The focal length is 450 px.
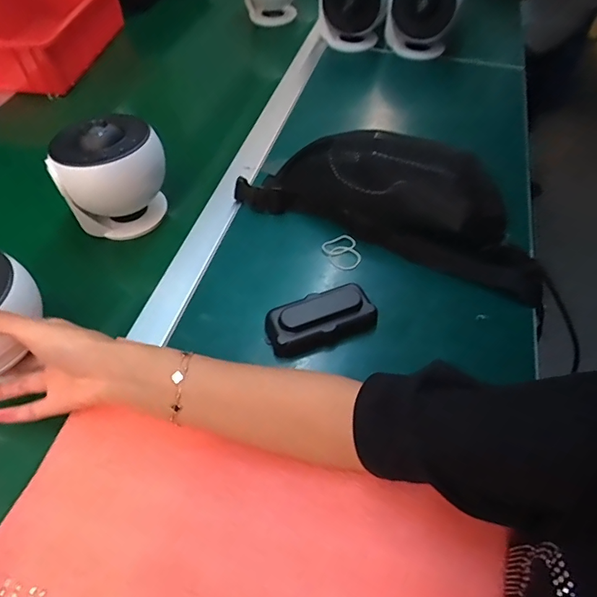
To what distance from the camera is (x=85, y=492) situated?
0.346m

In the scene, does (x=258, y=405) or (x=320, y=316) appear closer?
(x=258, y=405)

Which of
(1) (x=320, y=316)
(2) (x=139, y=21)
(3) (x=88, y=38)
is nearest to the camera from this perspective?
(1) (x=320, y=316)

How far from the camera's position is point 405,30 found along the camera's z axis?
80.6 centimetres

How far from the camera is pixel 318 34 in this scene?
846 mm

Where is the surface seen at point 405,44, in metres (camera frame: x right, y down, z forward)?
(0.198, -0.469, 0.829)

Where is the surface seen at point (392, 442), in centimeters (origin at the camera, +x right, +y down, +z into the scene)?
(6.5, 9.9, 30.8)

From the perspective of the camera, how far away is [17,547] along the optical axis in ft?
1.061

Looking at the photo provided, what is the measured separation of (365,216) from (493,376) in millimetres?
222

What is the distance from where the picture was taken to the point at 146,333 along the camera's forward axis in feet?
1.514

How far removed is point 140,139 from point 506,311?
419 millimetres

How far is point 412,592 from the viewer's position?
30.7cm

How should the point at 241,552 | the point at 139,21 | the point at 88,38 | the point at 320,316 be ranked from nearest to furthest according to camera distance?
the point at 241,552
the point at 320,316
the point at 88,38
the point at 139,21

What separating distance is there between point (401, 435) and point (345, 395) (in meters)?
0.047

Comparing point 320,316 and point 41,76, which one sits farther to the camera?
point 41,76

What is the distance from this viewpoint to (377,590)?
0.310 meters

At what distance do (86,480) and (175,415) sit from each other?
0.094m

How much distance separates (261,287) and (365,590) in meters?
0.289

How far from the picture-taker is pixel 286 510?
1.105 ft

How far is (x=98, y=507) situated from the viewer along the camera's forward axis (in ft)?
1.116

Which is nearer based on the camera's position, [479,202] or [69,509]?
[69,509]

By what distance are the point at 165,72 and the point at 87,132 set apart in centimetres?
113.9

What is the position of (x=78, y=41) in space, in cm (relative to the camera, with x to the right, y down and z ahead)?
(-36.5, -42.6, 74.3)
